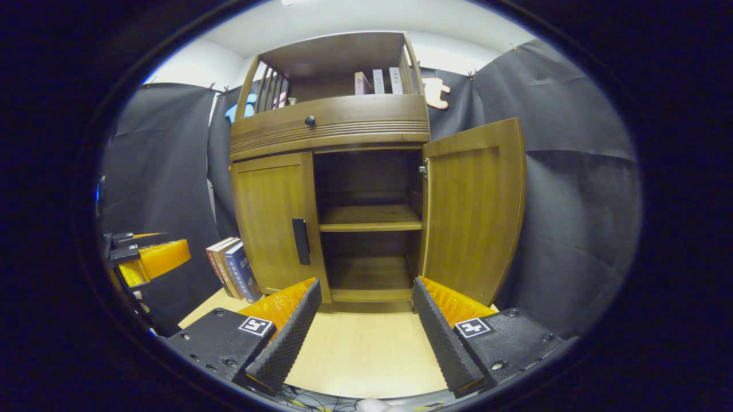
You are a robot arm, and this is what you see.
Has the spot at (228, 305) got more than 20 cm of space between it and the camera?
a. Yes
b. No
a
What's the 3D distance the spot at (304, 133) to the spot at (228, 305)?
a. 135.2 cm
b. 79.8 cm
b
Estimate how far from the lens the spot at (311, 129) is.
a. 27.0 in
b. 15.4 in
b
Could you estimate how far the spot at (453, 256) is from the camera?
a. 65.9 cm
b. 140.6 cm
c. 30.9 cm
c
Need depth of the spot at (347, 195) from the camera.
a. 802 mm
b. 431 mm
a
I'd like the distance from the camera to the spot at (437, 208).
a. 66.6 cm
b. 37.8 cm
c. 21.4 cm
b
